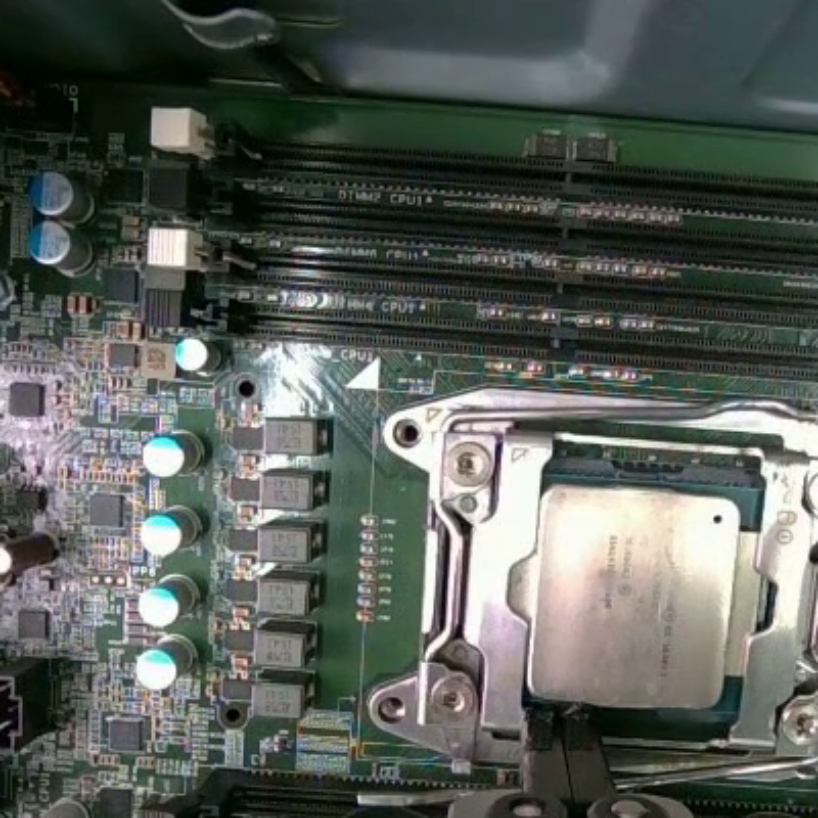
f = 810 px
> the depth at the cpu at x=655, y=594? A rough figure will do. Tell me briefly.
16 centimetres.
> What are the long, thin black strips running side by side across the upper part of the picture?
Memory (DIMM) slots
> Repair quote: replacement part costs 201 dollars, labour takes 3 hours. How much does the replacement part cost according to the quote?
The replacement part costs 201 dollars.
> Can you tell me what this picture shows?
It shows a close-up view of a green computer circuit board with a silver chip held in a metal frame, black slots above it and small electronic components to the left.
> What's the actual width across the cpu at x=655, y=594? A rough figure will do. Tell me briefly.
About 4 centimetres, judging by the image.
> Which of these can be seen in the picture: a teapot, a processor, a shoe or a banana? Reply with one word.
Processor
